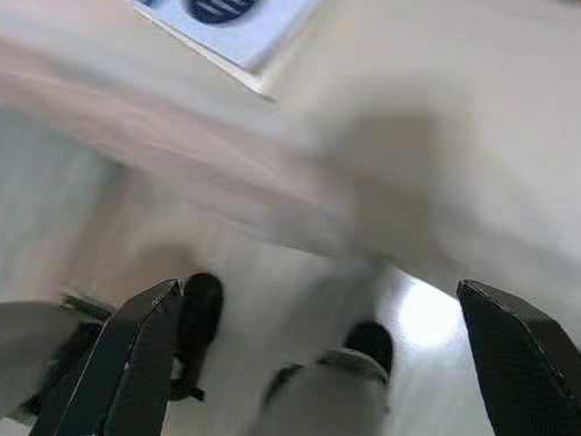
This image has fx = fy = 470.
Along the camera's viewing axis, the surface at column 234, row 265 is 653 millimeters out.
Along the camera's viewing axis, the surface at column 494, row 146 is 193 millimeters out.
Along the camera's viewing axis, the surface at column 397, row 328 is 597 millimeters out.
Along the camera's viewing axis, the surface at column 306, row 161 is 215 millimeters out.
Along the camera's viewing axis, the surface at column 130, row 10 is 242 millimeters out.
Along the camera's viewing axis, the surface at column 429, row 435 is 578 millimeters out.
